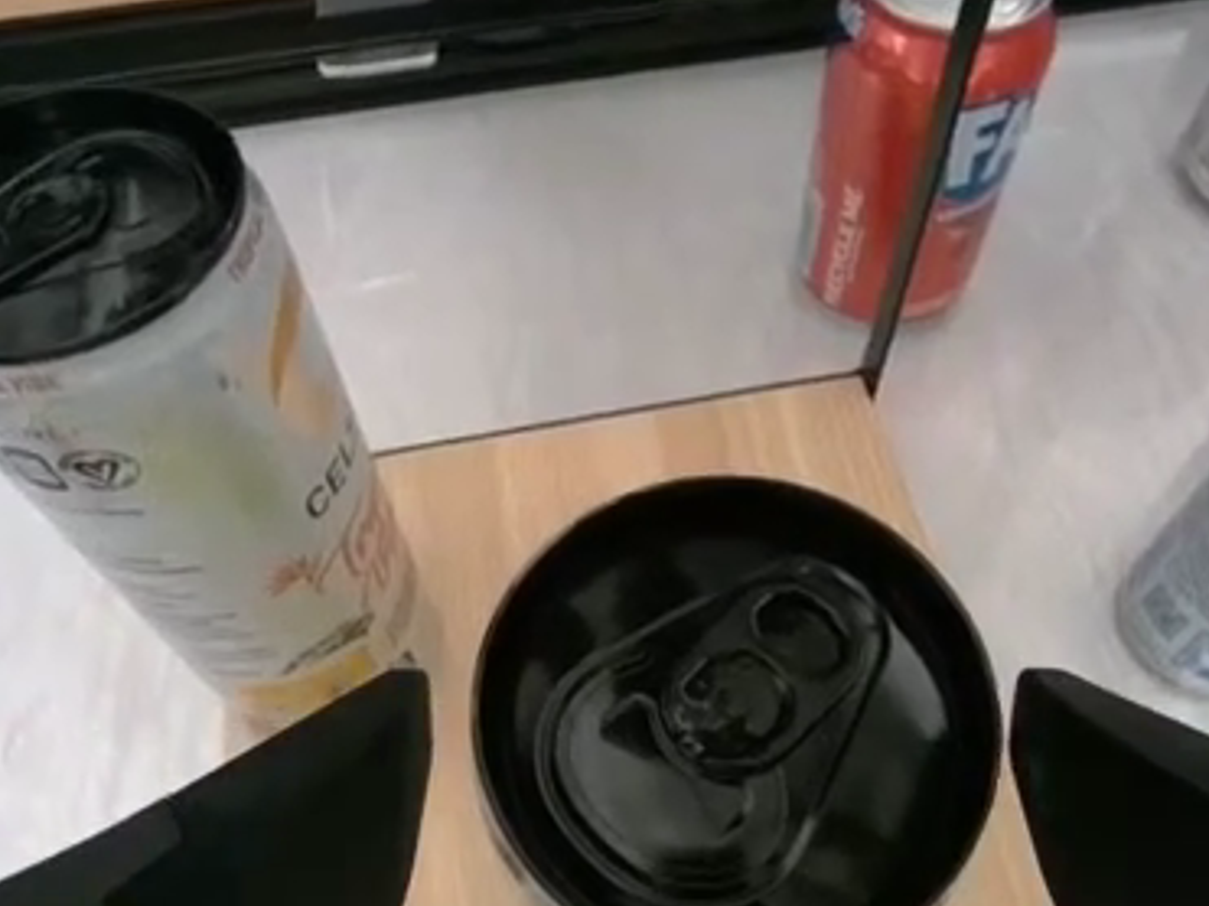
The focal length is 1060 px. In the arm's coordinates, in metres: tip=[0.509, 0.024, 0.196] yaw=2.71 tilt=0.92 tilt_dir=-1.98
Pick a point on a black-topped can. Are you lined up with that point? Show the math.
Black-topped can: pixel (728, 744)
Spot straight below the gripper: (713, 714)
Gap right in the image ~ 0.001 m
Gap up in the image ~ -0.003 m
Image right, in the arm's axes = (cos(yaw), sin(yaw)) = (cos(2.71), sin(2.71)) = (-0.908, 0.418)
Image up, in the arm's axes = (-sin(yaw), cos(yaw)) = (-0.418, -0.908)
Move = gap right * image right + gap up * image up = 0.001 * (-0.908, 0.418) + (-0.003) * (-0.418, -0.908) = (0.000, 0.003) m
New position = tip + move = (0.509, 0.024) + (0.000, 0.003) = (0.509, 0.027) m
Length of the move = sqrt(0.000**2 + 0.003**2) = 0.003 m
Lined up (within 0.02 m)? 0.003 < 0.02, so yes
